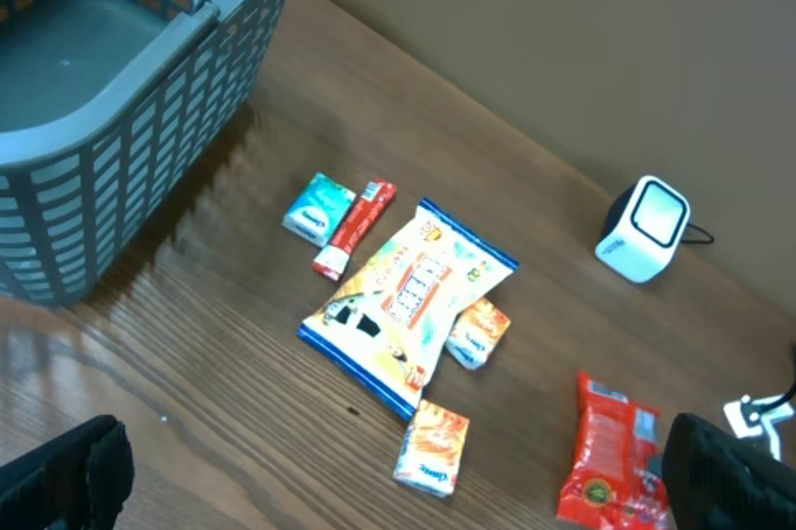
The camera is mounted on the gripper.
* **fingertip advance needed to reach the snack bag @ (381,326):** 38 centimetres
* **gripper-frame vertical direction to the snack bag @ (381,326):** down
